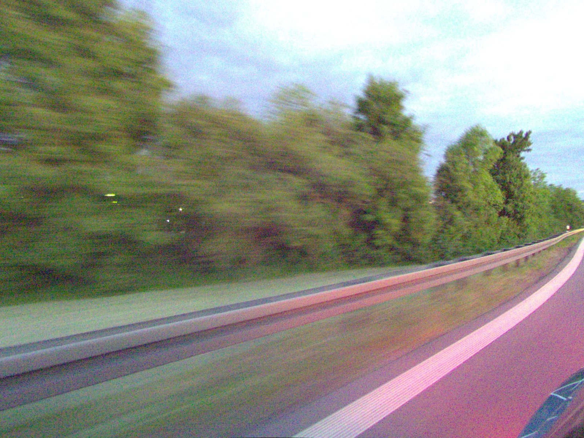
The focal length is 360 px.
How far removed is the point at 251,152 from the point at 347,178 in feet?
13.0

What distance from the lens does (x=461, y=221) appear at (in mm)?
20632

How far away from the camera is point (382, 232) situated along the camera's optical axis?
51.2ft

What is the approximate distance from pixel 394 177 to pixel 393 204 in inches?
46.9

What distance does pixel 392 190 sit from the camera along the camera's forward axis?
691 inches

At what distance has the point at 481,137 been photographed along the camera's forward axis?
23853 millimetres

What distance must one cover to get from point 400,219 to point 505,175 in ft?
60.0

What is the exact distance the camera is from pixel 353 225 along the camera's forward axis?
55.6 feet

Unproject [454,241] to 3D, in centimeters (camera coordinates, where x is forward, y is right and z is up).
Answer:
(1942, 845, -112)

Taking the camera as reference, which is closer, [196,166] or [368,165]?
[196,166]

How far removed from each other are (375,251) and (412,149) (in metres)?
4.37

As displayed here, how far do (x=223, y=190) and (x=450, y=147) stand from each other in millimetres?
19283

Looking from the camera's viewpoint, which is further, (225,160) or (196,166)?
(225,160)

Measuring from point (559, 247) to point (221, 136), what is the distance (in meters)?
19.1

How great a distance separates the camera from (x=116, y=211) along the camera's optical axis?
36.2ft

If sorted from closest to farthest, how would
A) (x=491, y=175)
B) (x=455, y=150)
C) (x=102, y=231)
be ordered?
(x=102, y=231) < (x=455, y=150) < (x=491, y=175)

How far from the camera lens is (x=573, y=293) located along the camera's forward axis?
25.3 ft

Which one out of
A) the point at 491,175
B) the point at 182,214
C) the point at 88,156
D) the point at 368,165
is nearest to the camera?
the point at 88,156

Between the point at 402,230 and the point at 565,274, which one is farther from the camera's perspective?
the point at 402,230

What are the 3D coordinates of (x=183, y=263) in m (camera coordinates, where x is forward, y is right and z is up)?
(14.19, -4.32, -1.70)

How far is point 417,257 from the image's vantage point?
720 inches

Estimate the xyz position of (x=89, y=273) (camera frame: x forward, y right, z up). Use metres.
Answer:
(10.55, -6.07, -1.57)

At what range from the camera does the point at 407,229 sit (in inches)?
652
